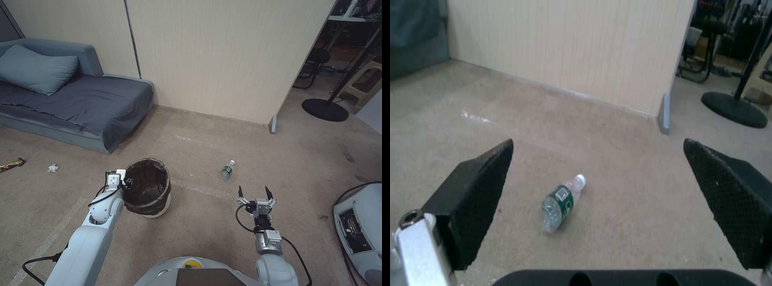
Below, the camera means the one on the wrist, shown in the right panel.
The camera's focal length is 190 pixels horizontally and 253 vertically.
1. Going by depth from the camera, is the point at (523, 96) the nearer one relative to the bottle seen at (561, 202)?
No
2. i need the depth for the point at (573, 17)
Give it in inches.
37.3 in
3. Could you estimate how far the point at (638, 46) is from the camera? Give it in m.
0.937 m
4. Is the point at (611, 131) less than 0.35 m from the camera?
No
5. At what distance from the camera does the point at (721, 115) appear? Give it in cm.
124.8 cm
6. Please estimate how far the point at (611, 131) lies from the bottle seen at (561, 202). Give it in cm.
46.8 cm
